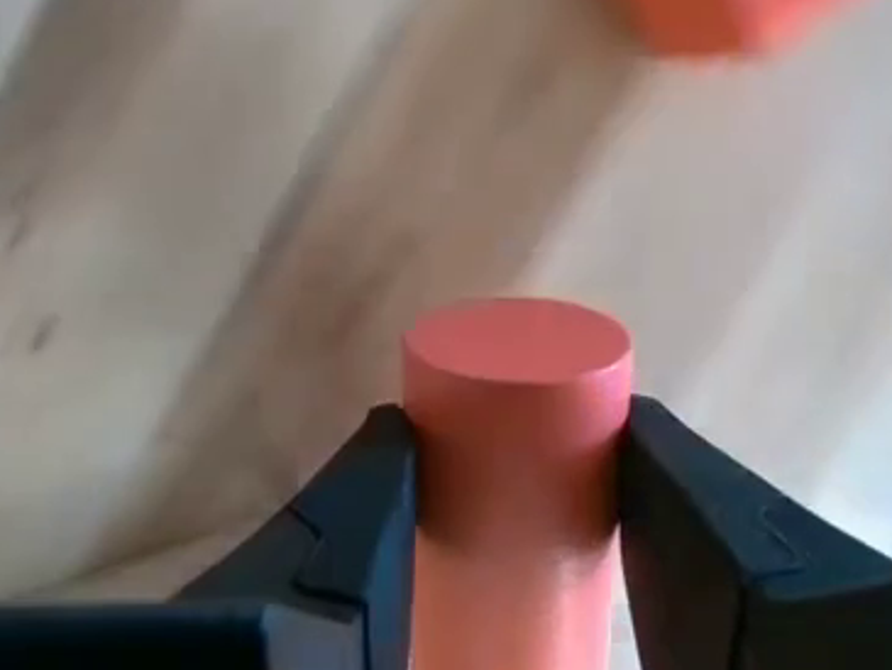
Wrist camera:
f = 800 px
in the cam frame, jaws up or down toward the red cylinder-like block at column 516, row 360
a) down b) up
b
